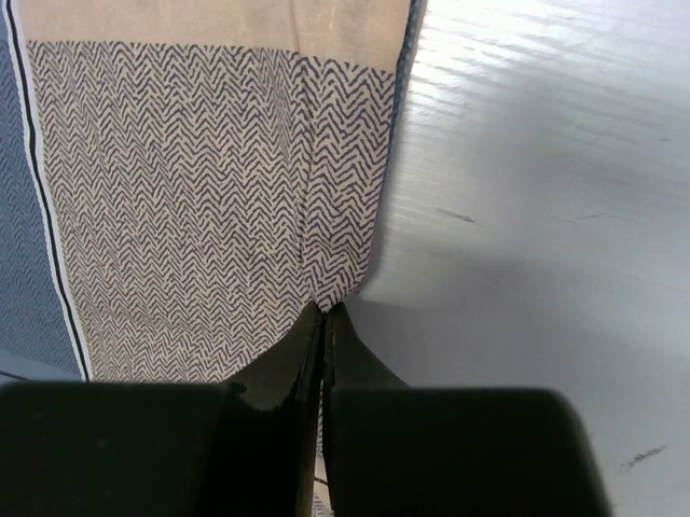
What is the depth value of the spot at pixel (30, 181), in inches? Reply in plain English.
6.5 in.
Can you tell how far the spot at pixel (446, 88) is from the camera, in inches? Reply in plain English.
The camera is 4.5 in from the spot at pixel (446, 88).
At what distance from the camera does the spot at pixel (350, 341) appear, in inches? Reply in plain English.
The depth is 4.1 in.
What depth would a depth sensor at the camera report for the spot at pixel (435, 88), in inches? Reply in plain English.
Approximately 4.5 in.
